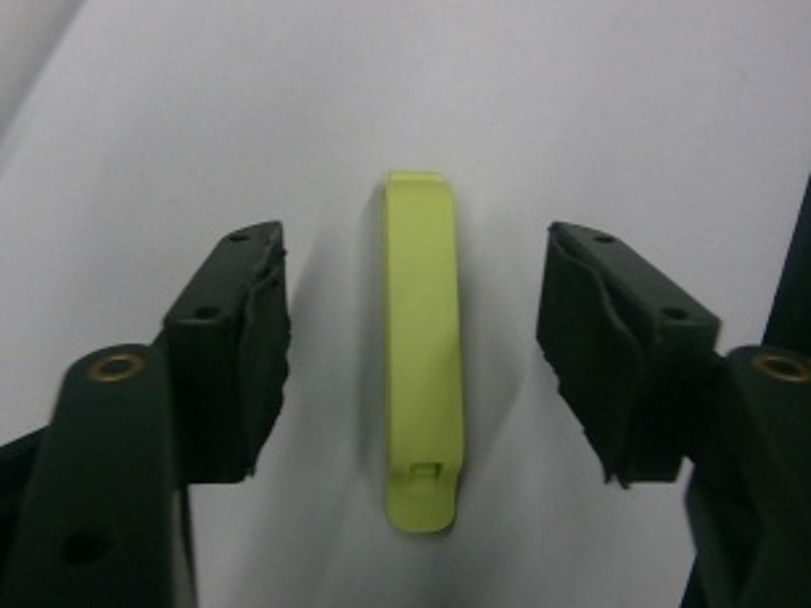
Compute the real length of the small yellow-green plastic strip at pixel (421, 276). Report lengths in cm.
Approx. 6.7 cm.

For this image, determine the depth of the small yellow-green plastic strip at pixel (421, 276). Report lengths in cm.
Approx. 10.6 cm.

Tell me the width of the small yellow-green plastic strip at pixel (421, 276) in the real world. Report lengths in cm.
Approx. 1.3 cm.

